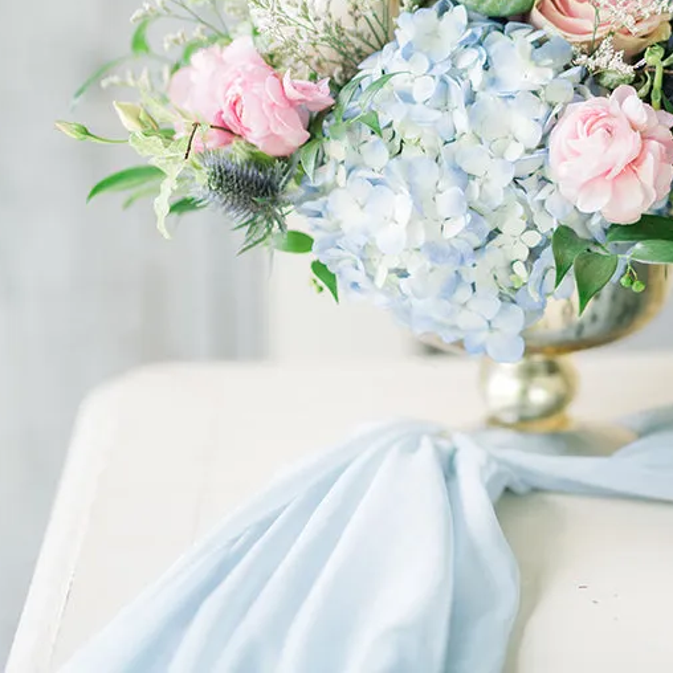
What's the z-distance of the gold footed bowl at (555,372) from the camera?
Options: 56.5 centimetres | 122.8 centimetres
122.8 centimetres
